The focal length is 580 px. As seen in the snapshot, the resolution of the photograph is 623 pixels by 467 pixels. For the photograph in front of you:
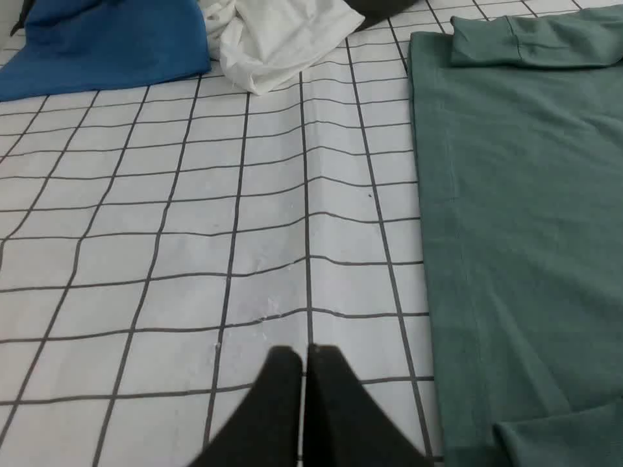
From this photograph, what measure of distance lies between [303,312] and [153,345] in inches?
3.14

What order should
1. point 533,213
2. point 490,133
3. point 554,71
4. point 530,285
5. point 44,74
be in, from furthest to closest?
point 44,74, point 554,71, point 490,133, point 533,213, point 530,285

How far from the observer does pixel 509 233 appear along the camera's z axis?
345 mm

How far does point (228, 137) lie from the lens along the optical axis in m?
0.465

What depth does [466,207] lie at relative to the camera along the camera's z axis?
36.7 centimetres

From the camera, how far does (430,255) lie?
336 mm

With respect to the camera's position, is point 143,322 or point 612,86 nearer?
point 143,322

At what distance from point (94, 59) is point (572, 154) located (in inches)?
18.03

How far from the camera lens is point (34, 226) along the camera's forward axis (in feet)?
1.277

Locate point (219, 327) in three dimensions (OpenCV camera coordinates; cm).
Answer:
(-4.8, 5.0, 30.6)

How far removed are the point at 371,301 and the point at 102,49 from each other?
43.5 cm

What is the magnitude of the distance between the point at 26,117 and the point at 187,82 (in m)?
0.147

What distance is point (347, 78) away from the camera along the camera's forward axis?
527 mm

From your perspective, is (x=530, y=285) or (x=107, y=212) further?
(x=107, y=212)

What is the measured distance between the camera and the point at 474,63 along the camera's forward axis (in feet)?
1.671

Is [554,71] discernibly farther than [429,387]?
Yes

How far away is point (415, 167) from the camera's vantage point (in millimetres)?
411

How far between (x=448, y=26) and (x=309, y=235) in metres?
0.360

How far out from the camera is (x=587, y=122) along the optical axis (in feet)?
1.415

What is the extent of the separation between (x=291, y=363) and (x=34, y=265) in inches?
11.98

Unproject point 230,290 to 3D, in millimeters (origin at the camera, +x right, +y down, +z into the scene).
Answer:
(-46, 32, 327)

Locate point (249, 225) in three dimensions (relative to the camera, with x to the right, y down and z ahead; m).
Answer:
(-0.040, -0.005, 0.373)

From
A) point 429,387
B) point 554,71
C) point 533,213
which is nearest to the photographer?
point 429,387
